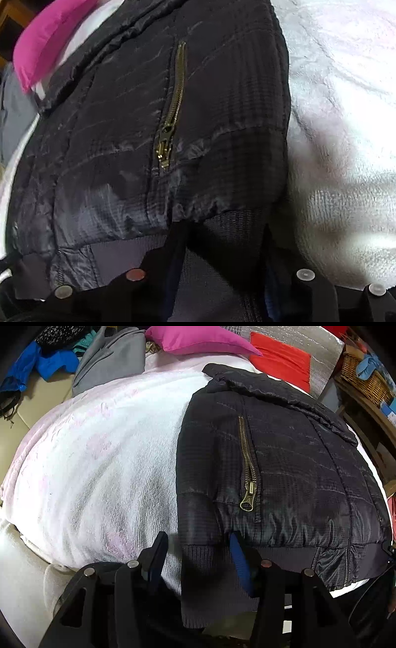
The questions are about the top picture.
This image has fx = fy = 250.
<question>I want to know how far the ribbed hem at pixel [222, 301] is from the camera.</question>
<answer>roughly 101 millimeters</answer>
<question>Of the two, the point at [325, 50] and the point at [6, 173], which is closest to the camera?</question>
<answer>the point at [325, 50]</answer>
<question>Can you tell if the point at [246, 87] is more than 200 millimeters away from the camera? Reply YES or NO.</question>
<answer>NO</answer>
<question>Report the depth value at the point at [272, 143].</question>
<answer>roughly 108 millimeters</answer>
